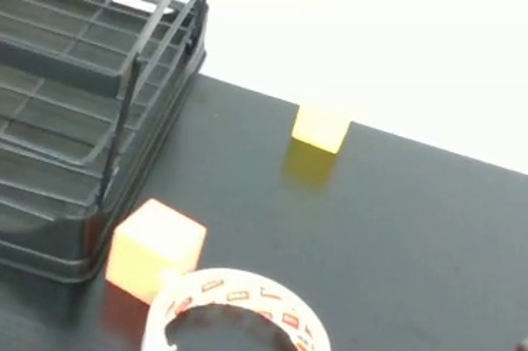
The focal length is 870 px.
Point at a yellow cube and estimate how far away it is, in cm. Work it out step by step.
Position in the image: (155, 245)
Opposite edges: (130, 293), (176, 212)
Apparent size = √((176 − 130)² + (293 − 212)²) = 93 px
Actual size ≈ 5.0 cm
Depth = focal length × actual size / apparent size = 870 × 5.0 / 93 = 46.8 cm
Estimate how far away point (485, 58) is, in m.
0.667
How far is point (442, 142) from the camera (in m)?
0.712
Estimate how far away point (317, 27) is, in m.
0.687
